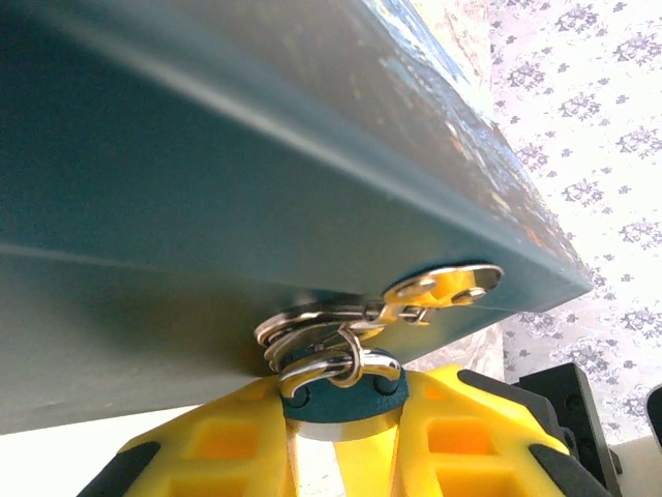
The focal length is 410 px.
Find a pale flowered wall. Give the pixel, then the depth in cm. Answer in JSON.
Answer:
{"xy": [590, 155], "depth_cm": 54.4}

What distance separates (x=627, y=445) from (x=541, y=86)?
1.819ft

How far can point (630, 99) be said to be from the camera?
51.4cm

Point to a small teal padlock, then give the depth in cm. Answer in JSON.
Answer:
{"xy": [352, 404], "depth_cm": 7.2}

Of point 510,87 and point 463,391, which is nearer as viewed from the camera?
point 463,391

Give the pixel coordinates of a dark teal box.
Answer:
(208, 186)

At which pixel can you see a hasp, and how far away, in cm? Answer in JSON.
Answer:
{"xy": [440, 287], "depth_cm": 6.4}

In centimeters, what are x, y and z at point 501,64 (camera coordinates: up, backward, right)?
(27.5, -60.0, 24.6)

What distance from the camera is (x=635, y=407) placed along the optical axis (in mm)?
535

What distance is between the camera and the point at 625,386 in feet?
1.769

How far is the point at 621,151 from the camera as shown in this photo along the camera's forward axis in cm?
52.4

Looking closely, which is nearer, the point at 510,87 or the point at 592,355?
the point at 592,355

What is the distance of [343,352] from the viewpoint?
0.233 ft

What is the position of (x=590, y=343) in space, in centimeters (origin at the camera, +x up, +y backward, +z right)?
(-13.1, -56.0, 35.4)

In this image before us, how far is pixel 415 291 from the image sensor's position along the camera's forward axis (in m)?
0.062

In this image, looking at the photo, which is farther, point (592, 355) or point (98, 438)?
point (592, 355)

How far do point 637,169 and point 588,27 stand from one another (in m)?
0.200

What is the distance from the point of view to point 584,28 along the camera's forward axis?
0.536m

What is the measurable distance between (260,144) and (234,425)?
2.02 inches

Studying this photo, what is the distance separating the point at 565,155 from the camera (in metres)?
0.561
